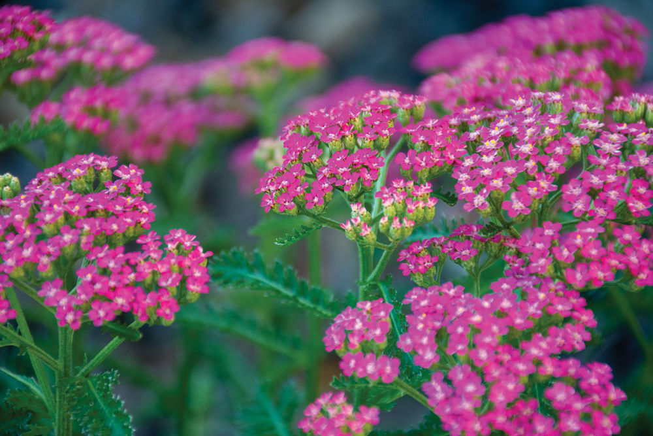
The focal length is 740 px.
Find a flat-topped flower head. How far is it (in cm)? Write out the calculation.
Pixel: (147, 112)
Opposite edges: (32, 116), (243, 106)
Apparent size = sqrt((243 - 32)^2 + (116 - 106)^2) = 211 px
Actual size ≈ 6.9 cm
Distance from the camera = focal length * actual size / apparent size = 740 * 6.9 / 211 = 24.2 cm
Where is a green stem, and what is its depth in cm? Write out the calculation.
Pixel: (313, 321)
Opposite edges: (311, 401), (316, 232)
Apparent size = sqrt((316 - 311)^2 + (401 - 232)^2) = 169 px
Actual size ≈ 4.9 cm
Distance from the camera = focal length * actual size / apparent size = 740 * 4.9 / 169 = 21.5 cm
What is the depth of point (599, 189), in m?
0.15
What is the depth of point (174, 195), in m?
0.25
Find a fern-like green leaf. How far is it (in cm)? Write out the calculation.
Pixel: (240, 328)
Opposite edges: (181, 308), (302, 349)
Apparent size = sqrt((302 - 181)^2 + (349 - 308)^2) = 128 px
Actual size ≈ 3.4 cm
Distance from the camera = focal length * actual size / apparent size = 740 * 3.4 / 128 = 19.7 cm
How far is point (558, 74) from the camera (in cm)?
18.4
